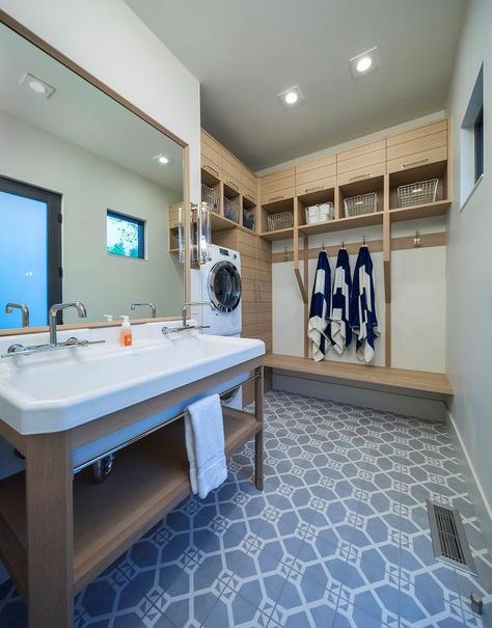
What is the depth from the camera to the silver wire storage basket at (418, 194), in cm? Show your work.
Opposite edges: (397, 197), (438, 190)
True size across the line of sight ≈ 39.5 cm
Apparent size = √((438 − 397)² + (197 − 190)²) = 42 px
Focal length ≈ 260 px
Depth = focal length × true size ÷ apparent size = 260 × 39.5 ÷ 42 = 244.5 cm
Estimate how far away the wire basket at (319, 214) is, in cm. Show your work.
Opposite edges: (305, 215), (333, 211)
True size across the line of sight ≈ 31.5 cm
Apparent size = √((333 − 305)² + (215 − 211)²) = 28 px
Depth = focal length × true size ÷ apparent size = 260 × 31.5 ÷ 28 = 292.5 cm
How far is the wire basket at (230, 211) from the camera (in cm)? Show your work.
Opposite edges: (233, 198), (233, 221)
True size across the line of sight ≈ 24.7 cm
Apparent size = 221 − 198 = 23 px
Depth = focal length × true size ÷ apparent size = 260 × 24.7 ÷ 23 = 279.2 cm
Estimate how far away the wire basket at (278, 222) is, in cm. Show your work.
Opposite edges: (266, 223), (293, 218)
True size across the line of sight ≈ 34.1 cm
Apparent size = √((293 − 266)² + (223 − 218)²) = 27 px
Depth = focal length × true size ÷ apparent size = 260 × 34.1 ÷ 27 = 328.4 cm
